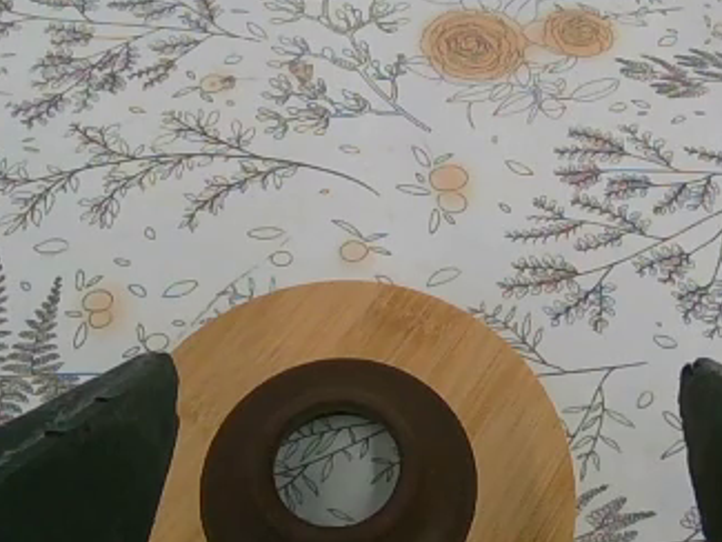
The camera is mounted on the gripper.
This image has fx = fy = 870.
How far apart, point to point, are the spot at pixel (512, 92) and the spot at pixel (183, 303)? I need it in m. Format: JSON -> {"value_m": 0.138}
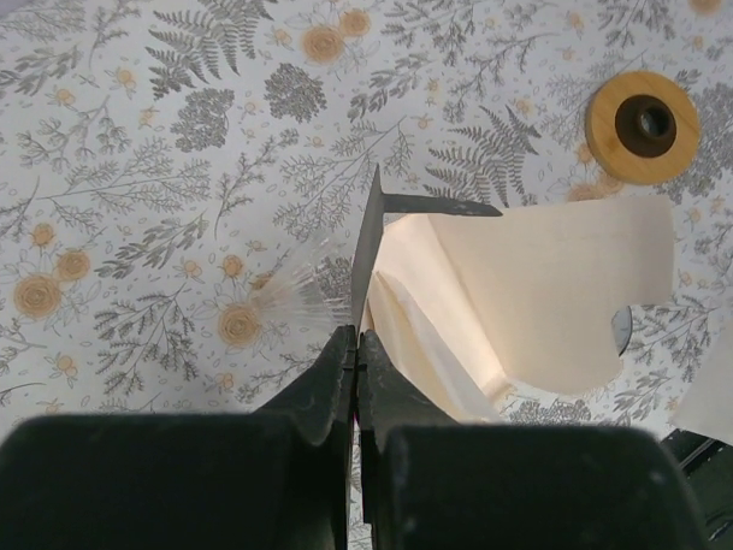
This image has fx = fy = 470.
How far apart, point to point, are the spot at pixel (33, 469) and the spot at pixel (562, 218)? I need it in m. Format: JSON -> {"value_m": 0.199}
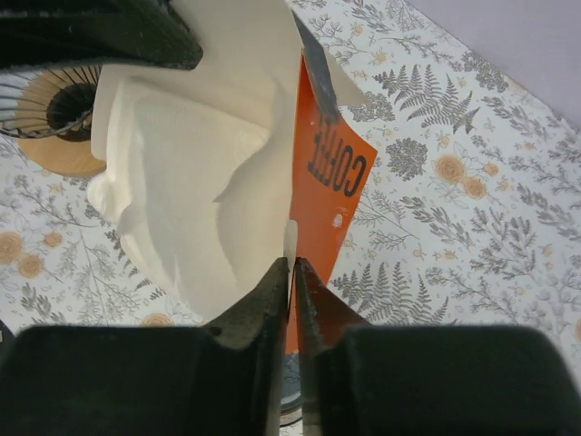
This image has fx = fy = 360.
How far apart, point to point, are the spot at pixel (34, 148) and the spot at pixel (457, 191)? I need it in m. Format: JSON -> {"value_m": 0.475}
